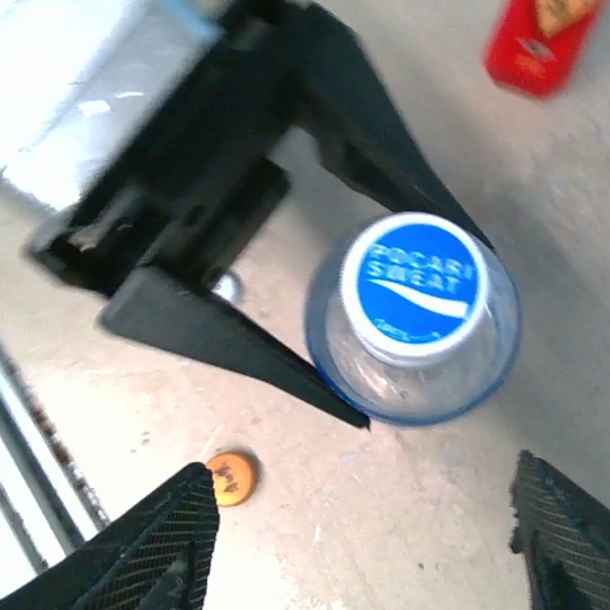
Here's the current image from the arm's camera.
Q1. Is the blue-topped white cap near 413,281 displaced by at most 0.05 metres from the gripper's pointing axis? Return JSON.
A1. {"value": true}

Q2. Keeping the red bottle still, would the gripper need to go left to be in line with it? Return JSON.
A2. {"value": false}

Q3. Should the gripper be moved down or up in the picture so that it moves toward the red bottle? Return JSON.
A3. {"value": "up"}

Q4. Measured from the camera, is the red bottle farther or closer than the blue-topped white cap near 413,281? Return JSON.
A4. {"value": "farther"}

